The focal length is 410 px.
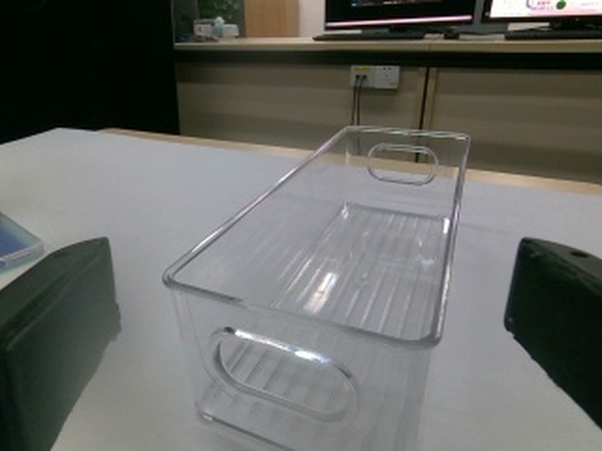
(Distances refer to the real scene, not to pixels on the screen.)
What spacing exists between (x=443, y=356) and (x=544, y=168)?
1.452 meters

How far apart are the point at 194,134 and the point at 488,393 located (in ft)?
5.845

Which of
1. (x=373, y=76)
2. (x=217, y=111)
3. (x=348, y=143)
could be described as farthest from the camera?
(x=217, y=111)

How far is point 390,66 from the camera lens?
1.418 m

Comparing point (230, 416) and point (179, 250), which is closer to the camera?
point (230, 416)

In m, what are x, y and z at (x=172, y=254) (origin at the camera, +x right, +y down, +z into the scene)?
(-0.100, 0.023, 0.309)

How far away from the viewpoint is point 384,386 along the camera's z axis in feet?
0.428

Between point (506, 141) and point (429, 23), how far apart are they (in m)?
0.581

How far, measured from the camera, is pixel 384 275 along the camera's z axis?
284 mm

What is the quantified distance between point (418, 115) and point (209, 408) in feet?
4.779

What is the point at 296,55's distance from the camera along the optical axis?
59.60 inches

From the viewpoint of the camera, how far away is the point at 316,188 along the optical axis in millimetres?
296

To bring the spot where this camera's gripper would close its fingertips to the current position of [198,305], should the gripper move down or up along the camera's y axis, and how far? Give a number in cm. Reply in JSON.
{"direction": "down", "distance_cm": 2.0}

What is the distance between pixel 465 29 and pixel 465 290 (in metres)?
1.620

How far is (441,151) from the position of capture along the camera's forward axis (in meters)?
0.335

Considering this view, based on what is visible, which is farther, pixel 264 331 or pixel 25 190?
pixel 25 190

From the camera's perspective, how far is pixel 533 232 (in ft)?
1.109

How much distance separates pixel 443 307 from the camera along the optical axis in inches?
5.20

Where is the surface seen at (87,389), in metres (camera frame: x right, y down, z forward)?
(-0.106, 0.082, 0.194)

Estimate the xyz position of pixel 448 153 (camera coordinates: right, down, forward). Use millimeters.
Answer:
(116, -57, 332)

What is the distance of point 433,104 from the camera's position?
145.4cm

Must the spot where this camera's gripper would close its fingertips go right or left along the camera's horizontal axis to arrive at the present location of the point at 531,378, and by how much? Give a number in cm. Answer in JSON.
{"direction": "right", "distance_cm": 11.1}

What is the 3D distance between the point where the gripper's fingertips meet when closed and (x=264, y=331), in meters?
0.040

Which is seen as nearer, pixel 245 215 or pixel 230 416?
pixel 230 416

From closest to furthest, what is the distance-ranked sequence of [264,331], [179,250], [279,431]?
[264,331], [279,431], [179,250]

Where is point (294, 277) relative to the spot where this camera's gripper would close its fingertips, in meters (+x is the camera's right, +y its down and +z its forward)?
(-0.006, 0.027, 0.164)

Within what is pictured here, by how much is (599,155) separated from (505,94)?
0.351m
